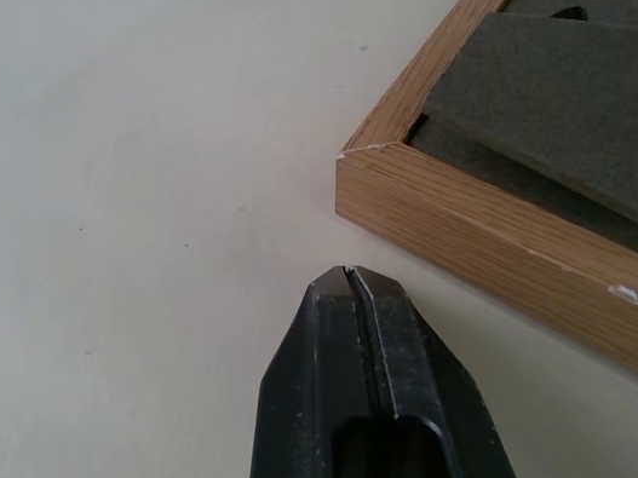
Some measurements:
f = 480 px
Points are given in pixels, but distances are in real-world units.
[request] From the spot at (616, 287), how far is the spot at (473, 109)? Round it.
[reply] roughly 4 centimetres
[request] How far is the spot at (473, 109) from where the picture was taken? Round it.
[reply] It's about 10 centimetres away.
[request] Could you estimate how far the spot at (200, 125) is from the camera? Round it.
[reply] It's 13 centimetres away.
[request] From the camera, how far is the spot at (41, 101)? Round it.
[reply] Its depth is about 14 centimetres.
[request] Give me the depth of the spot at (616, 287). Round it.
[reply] I'd estimate 8 centimetres.
